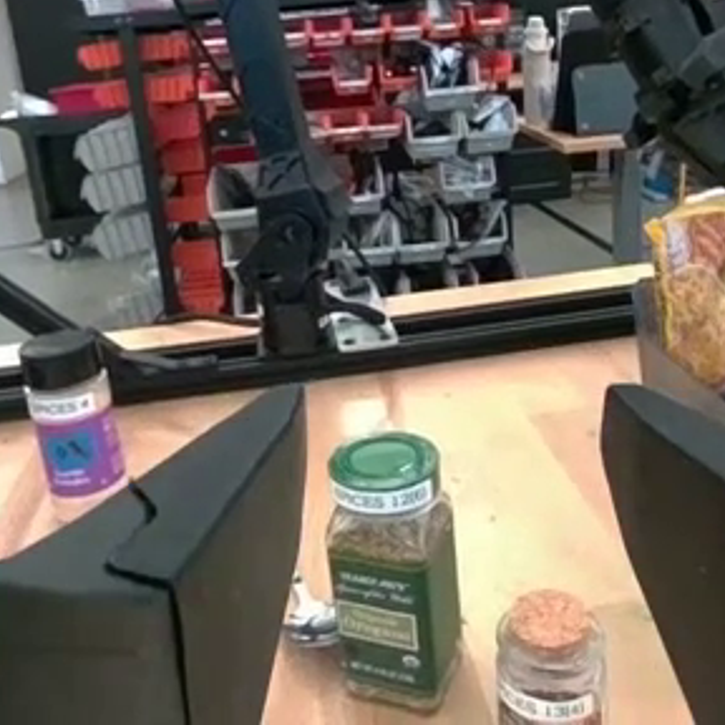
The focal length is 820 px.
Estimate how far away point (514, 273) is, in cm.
240.9
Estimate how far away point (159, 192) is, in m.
2.626
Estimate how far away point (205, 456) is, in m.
0.081
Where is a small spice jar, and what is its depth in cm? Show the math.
Pixel: (552, 638)
Opposite edges: (497, 657), (602, 657)
Apparent span = 602 - 497 = 105 px
Real span ≈ 3.8 cm
Depth = focal length * real span / apparent span = 820 * 3.8 / 105 = 29.7 cm
